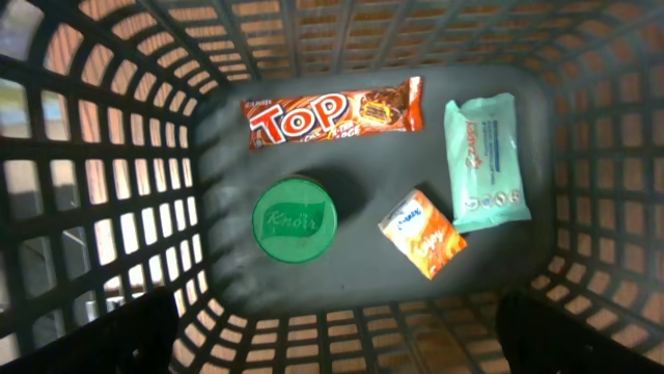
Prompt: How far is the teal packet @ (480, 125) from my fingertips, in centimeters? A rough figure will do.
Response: 28

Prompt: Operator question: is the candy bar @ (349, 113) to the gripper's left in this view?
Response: No

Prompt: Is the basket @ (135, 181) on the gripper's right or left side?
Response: left

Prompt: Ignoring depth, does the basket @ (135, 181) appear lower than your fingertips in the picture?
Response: No

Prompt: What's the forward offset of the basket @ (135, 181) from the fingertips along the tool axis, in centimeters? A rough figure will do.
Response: 14

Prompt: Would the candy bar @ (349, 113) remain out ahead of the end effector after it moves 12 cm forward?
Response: Yes

